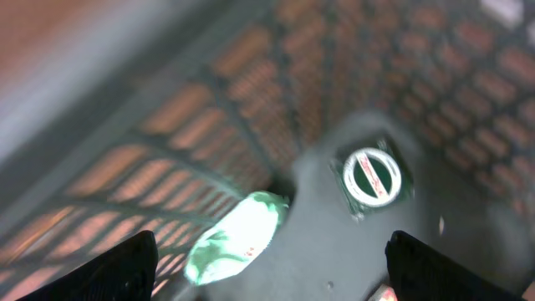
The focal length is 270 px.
Would the green packet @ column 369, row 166 remain out of reach after the fingertips travel 40 cm straight toward it?
A) No
B) Yes
=> A
Looking at this photo, which direction (right or left) should the gripper shift to avoid the green wipes pack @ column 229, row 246?
A) left
B) right
=> B
Starting from the green packet, which way in the image do you go to reach the green wipes pack: up or down?
A) up
B) down
=> B
